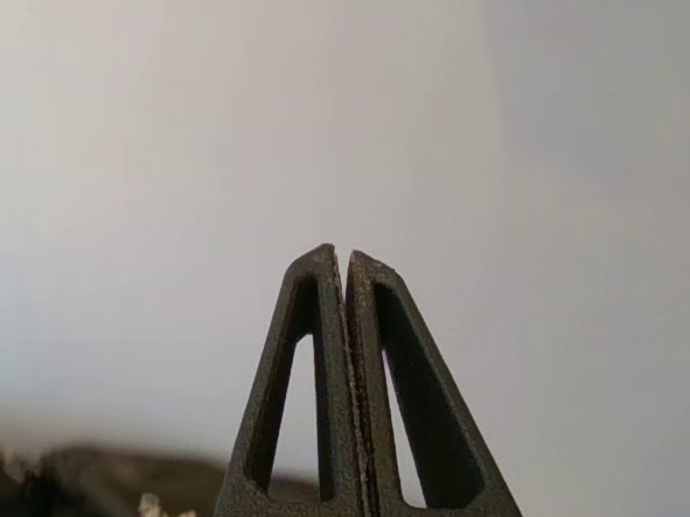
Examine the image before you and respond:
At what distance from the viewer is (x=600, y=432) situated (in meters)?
0.798

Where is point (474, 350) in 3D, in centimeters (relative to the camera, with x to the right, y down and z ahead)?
(12.4, 9.1, 74.6)

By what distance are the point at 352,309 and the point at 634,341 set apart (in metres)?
0.689

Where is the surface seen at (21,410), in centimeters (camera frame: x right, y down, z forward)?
(-35.5, 16.6, 79.5)

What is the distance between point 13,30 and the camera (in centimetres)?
59.2

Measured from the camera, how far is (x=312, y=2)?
58.3 centimetres

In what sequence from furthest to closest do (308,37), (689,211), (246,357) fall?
(246,357), (689,211), (308,37)

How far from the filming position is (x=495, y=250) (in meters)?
0.690

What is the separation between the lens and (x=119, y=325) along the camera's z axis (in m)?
0.737

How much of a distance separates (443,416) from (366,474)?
1.5 cm

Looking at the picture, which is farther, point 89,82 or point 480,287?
point 480,287

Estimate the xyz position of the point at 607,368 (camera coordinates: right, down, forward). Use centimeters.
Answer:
(25.4, 10.8, 75.6)

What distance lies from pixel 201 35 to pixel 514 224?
1.010 feet

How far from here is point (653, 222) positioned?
67.5cm

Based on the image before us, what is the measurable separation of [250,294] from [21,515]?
31.6 cm

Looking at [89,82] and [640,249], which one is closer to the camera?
[89,82]

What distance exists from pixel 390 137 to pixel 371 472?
0.565 m

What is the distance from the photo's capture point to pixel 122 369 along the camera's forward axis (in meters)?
0.764

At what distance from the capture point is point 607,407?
2.565 ft

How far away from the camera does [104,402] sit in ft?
2.582

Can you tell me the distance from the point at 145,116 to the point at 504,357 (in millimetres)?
406

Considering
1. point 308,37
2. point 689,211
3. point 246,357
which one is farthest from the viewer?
point 246,357

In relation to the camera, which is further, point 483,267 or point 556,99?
point 483,267
